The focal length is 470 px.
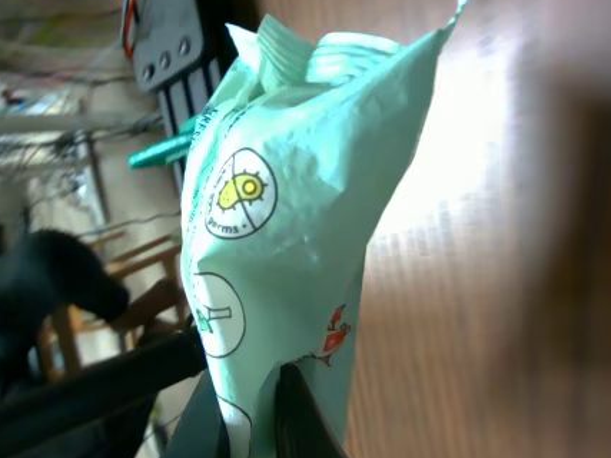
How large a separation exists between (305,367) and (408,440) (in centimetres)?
15.5

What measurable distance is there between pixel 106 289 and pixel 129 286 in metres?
0.29

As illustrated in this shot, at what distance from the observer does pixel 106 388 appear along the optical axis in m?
0.21

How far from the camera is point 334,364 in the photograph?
0.326 feet

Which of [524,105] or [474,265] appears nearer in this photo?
[524,105]

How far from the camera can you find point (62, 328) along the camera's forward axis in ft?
3.90

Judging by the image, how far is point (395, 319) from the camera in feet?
0.70

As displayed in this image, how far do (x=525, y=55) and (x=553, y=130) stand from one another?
0.03 m

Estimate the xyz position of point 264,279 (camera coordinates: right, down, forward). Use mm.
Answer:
(-7, 9, 79)

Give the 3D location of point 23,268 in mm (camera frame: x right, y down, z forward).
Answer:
(-602, 84, 919)

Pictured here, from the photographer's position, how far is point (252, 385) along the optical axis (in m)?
0.08

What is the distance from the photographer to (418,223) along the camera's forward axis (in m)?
0.20

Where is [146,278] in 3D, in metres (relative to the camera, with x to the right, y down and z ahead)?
(-0.547, 0.170, 1.539)

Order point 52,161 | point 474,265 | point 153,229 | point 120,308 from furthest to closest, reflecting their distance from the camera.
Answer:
1. point 52,161
2. point 153,229
3. point 120,308
4. point 474,265

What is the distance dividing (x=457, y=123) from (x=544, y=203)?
0.04 m

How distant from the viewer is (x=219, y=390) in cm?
7.6

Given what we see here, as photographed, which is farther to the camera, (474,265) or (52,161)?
(52,161)

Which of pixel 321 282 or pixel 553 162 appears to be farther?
pixel 553 162

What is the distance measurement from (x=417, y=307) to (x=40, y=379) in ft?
3.94

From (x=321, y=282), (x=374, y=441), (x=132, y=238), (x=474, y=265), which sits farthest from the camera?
(x=132, y=238)

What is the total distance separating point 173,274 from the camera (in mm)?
1530

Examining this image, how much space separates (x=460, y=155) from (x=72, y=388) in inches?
7.48

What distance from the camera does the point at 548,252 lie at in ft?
0.55
